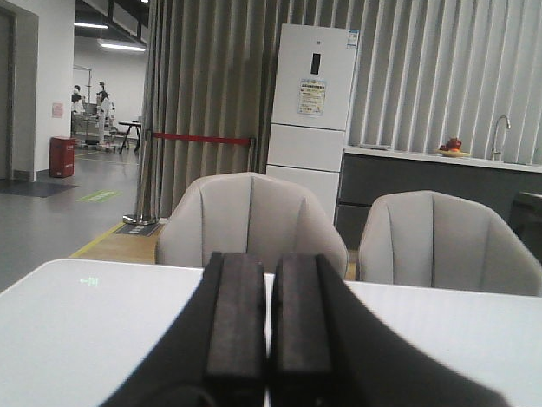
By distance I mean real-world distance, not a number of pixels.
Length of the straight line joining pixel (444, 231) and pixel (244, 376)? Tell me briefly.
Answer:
~49.4 in
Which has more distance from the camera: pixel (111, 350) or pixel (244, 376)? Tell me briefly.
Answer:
That would be pixel (111, 350).
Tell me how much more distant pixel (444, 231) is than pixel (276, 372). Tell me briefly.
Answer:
By about 45.0 in.
